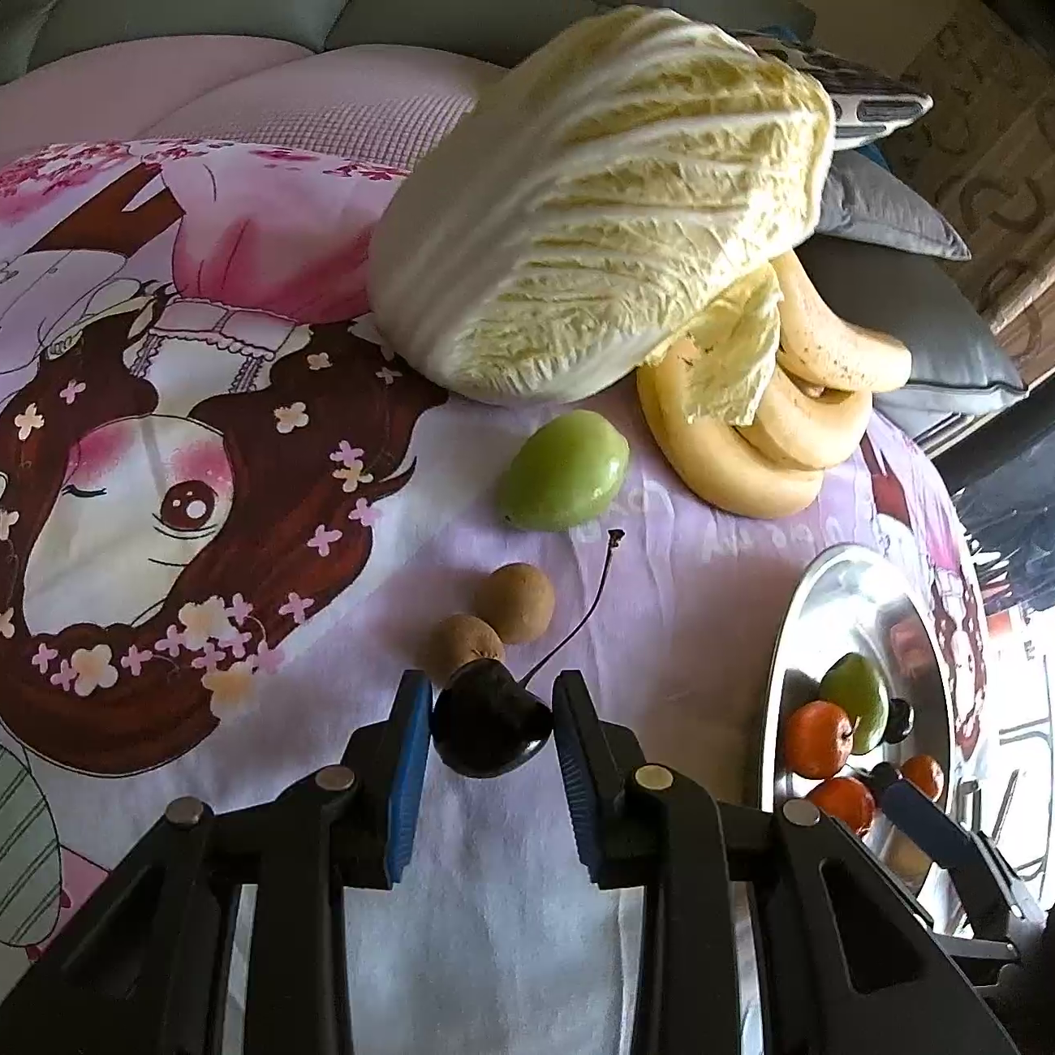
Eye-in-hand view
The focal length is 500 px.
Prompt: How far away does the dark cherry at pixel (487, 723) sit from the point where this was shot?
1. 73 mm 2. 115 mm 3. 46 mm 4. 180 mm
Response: 2

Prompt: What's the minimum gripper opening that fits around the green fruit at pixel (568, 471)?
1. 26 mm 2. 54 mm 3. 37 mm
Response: 3

